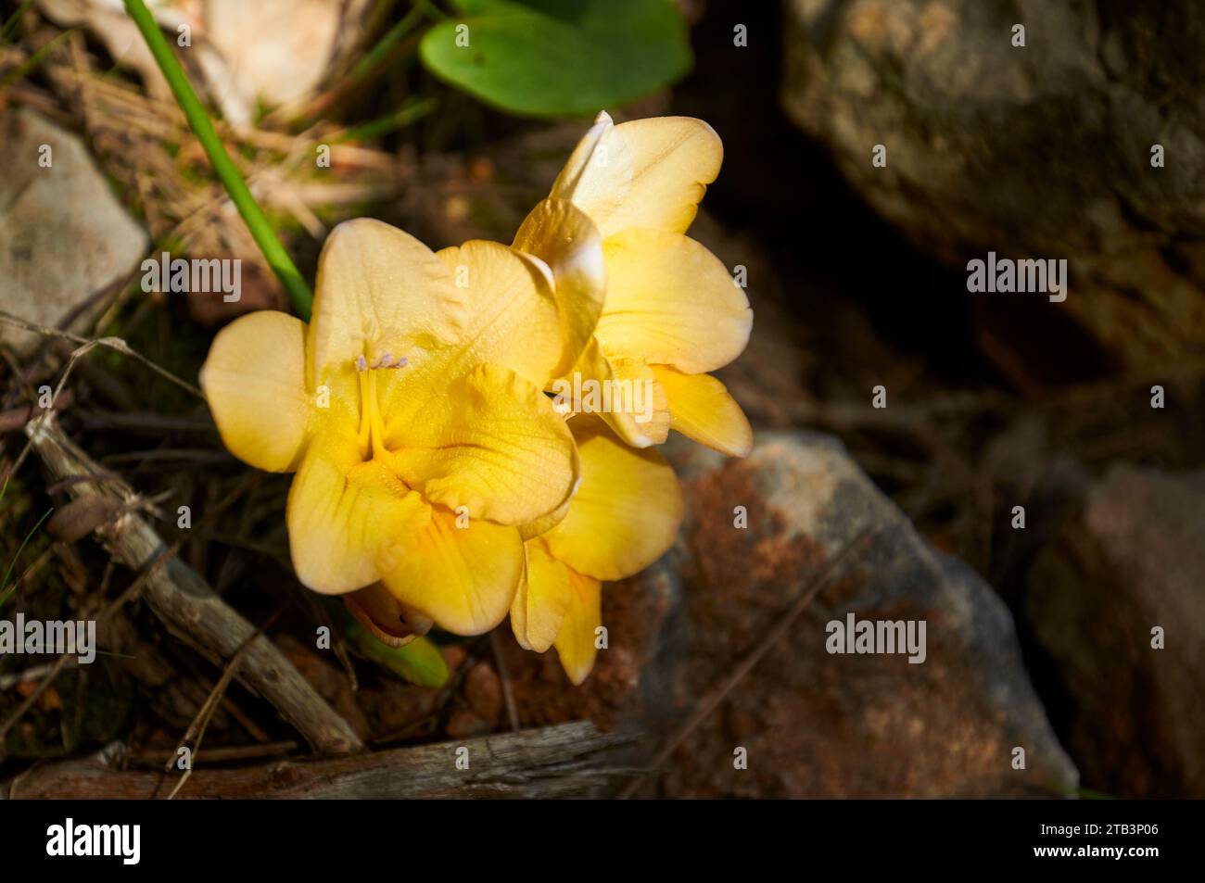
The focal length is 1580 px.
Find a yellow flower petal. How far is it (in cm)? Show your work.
Location: (489, 449)
Edge pixels: (388, 430), (577, 466)
Size in the image = sqrt((577 - 388)^2 + (466 - 430)^2) = 192 px
Physical size: about 2.5 cm
Depth = focal length * physical size / size in the image = 1580 * 2.5 / 192 = 20.6 cm
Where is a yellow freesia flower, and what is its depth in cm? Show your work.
Location: (408, 422)
Edge pixels: (353, 223), (462, 631)
Size in the image = sqrt((462 - 353)^2 + (631 - 223)^2) = 422 px
Physical size: about 5.6 cm
Depth = focal length * physical size / size in the image = 1580 * 5.6 / 422 = 21.0 cm
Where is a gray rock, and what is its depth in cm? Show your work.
Location: (798, 677)
Edge pixels: (610, 586), (1068, 759)
Size in the image = sqrt((1068 - 610)^2 + (759 - 586)^2) = 490 px
Physical size: about 8.4 cm
Depth = focal length * physical size / size in the image = 1580 * 8.4 / 490 = 27.1 cm
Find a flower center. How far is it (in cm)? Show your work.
Location: (373, 404)
Edge pixels: (369, 460), (382, 353)
Size in the image = sqrt((382 - 369)^2 + (460 - 353)^2) = 108 px
Physical size: about 1.4 cm
Depth = focal length * physical size / size in the image = 1580 * 1.4 / 108 = 20.5 cm
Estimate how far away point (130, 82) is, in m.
0.312
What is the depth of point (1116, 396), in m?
0.356
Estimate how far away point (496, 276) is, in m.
0.210
